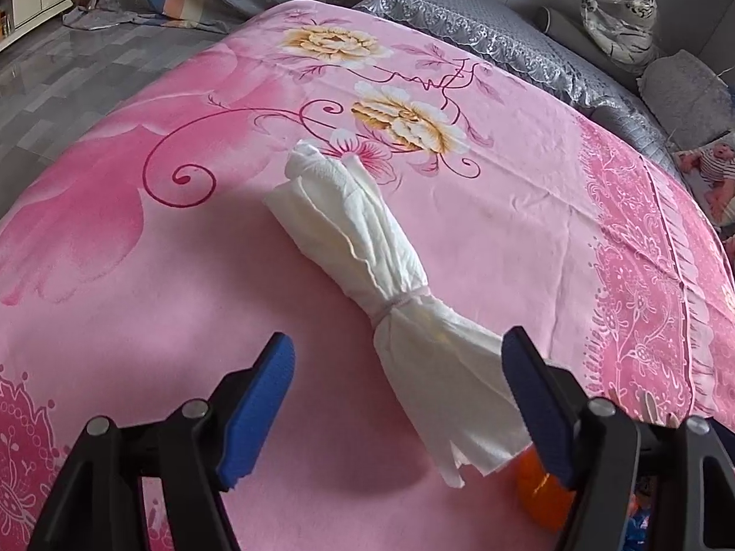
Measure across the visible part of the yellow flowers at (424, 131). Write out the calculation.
Actual span: about 9.5 cm
Endpoints: (359, 97), (464, 152)
Span in the image = sqrt((464 - 359)^2 + (152 - 97)^2) = 119 px
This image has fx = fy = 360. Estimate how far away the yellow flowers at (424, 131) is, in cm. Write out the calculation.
Depth = focal length * actual span / span in the image = 360 * 9.5 / 119 = 28.7 cm
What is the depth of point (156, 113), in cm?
20.0
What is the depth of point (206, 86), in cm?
23.2
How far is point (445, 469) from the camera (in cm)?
12.1
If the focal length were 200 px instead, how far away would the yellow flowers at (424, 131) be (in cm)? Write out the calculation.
Depth = focal length * actual span / span in the image = 200 * 9.5 / 119 = 16.0 cm
